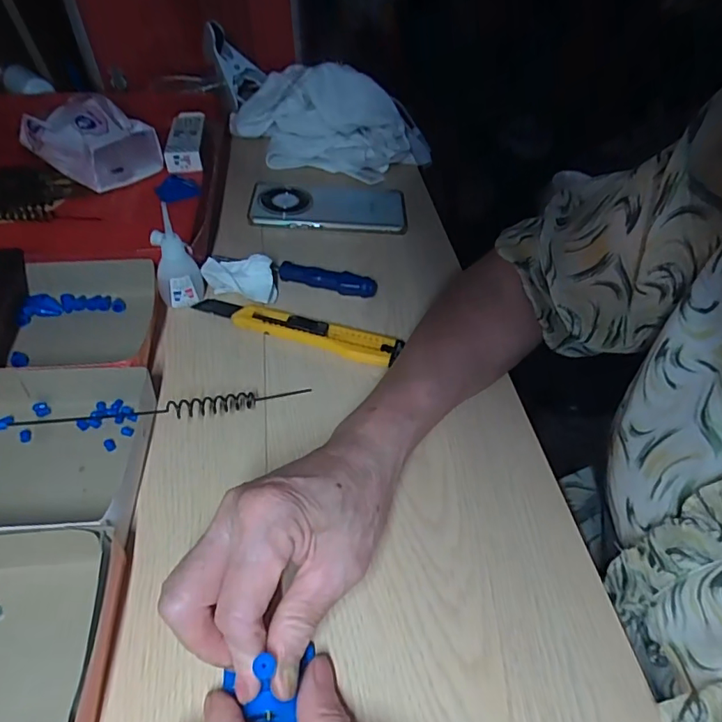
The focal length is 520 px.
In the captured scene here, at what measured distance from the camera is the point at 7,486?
1.032 feet

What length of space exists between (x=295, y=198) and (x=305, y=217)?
1.27 inches

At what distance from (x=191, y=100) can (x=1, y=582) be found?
579 mm

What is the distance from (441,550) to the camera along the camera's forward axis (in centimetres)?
31.1

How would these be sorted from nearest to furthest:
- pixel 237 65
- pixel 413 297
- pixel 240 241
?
pixel 413 297, pixel 240 241, pixel 237 65

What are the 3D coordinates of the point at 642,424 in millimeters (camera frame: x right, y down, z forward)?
(161, 36, 295)

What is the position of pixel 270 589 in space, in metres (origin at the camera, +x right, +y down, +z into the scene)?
(-0.040, 0.102, 0.230)

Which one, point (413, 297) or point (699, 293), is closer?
point (699, 293)

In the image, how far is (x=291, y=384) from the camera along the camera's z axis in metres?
0.394

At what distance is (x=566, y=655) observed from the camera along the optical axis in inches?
10.98

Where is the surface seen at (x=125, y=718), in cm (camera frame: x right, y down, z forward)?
(-11.1, 16.8, 24.3)

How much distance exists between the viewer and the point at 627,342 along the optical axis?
1.105 feet

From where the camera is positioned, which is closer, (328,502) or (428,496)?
(328,502)

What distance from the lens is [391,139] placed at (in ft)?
2.033

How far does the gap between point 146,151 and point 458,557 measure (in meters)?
0.521

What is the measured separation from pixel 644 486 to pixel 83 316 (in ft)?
1.386

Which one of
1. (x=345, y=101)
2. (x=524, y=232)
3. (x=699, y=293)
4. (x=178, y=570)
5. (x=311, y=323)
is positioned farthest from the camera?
(x=345, y=101)

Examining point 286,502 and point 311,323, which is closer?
point 286,502

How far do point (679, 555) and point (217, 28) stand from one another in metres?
0.734

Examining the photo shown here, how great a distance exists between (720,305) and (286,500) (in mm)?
235

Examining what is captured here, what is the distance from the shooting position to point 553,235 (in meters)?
0.361

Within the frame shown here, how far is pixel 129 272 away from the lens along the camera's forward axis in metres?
0.428

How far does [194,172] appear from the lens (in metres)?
0.580
